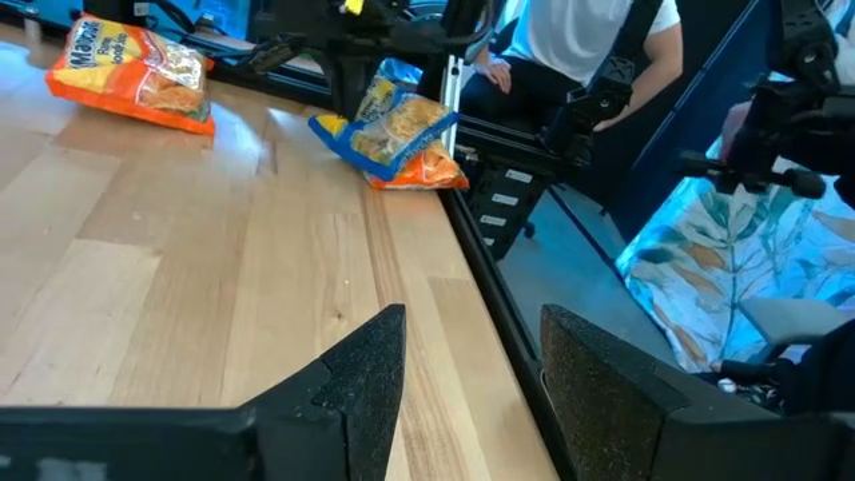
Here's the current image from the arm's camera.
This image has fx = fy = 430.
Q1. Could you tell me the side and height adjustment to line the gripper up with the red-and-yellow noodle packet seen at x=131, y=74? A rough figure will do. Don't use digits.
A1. Two hundred sixty-nine millimetres to the left, sixty-eight millimetres up

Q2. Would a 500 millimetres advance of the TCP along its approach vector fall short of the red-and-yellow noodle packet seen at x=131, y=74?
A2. Nope

